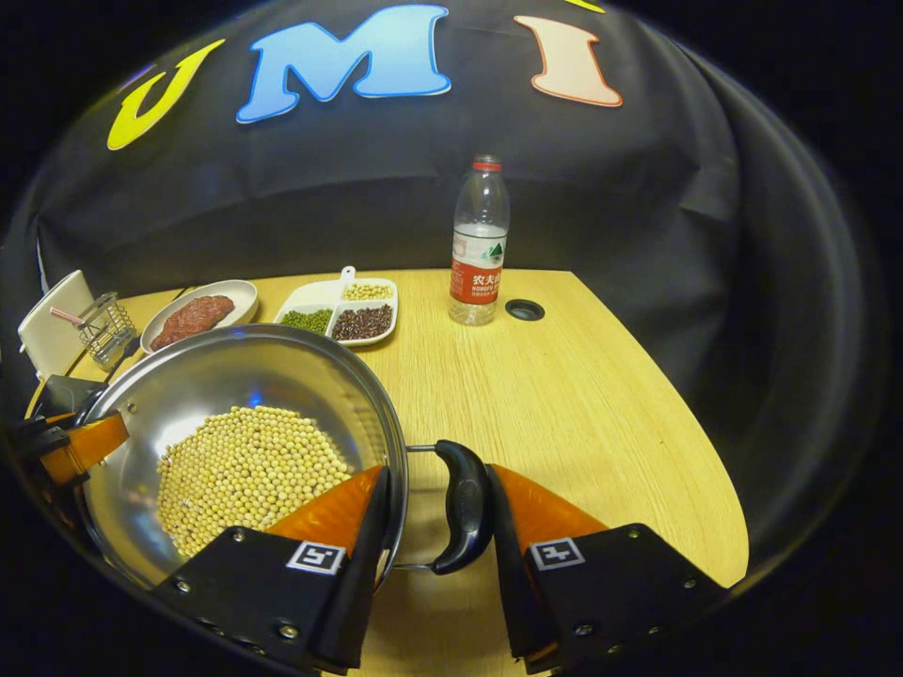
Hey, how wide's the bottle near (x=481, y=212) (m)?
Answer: 0.056
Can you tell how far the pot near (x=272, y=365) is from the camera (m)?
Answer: 0.211
